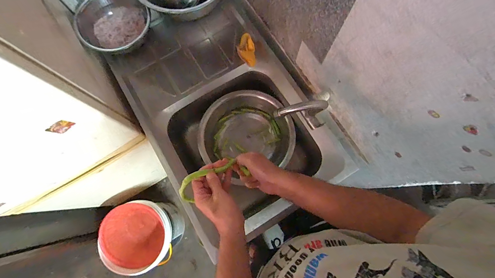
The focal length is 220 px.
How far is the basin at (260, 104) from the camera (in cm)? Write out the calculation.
Edge pixels: (197, 133), (295, 132)
Physical span ~ 36.6 cm
Span in pixels = sqrt((295 - 197)**2 + (133 - 132)**2) = 98 px
Distance from the camera = focal length * physical span / span in pixels = 220 * 36.6 / 98 = 82.2 cm
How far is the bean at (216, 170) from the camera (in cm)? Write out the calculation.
Edge pixels: (181, 198), (245, 166)
Physical span ~ 15.0 cm
Span in pixels = sqrt((245 - 181)**2 + (198 - 166)**2) = 72 px
Distance from the camera = focal length * physical span / span in pixels = 220 * 15.0 / 72 = 45.8 cm
